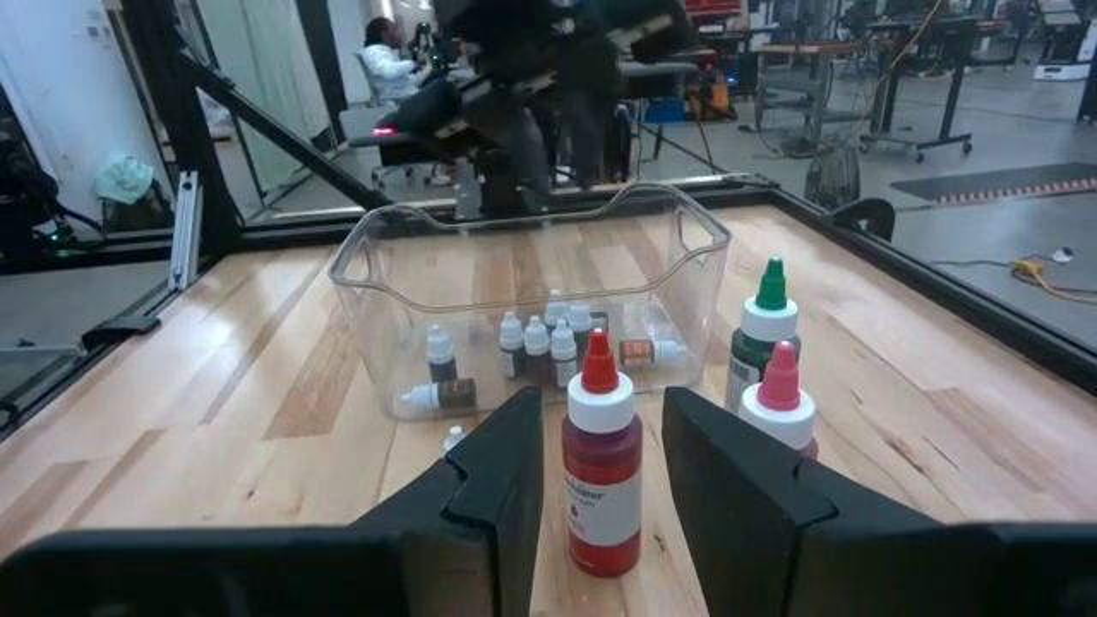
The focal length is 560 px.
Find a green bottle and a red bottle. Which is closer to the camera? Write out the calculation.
Green bottle: pixel (767, 317), depth: about 27.5 cm
Red bottle: pixel (604, 427), depth: about 22.0 cm
Compare the depths: 22.0 < 27.5
Answer: red bottle
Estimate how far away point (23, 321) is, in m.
0.587
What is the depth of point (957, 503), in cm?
28.2
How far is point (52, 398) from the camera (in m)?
0.427
